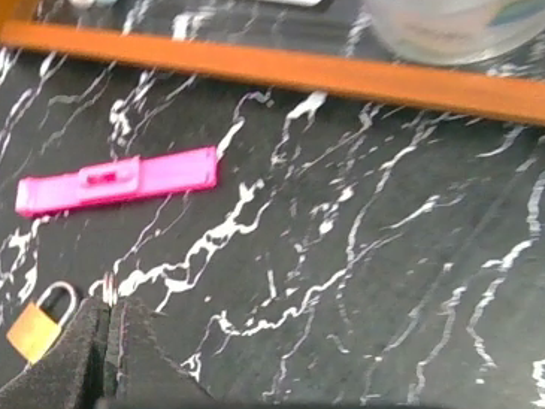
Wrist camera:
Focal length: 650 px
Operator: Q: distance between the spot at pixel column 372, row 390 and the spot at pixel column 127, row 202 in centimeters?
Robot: 20.5
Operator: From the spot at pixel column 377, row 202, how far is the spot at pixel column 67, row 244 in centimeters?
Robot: 21.6
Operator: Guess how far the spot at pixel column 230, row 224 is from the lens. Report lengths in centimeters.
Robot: 40.7
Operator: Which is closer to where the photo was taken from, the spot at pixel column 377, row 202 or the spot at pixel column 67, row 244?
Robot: spot at pixel column 377, row 202
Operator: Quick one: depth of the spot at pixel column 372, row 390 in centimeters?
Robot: 34.1
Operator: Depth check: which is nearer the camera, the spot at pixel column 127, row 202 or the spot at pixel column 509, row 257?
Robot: spot at pixel column 509, row 257
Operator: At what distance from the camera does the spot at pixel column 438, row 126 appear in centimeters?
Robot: 38.5
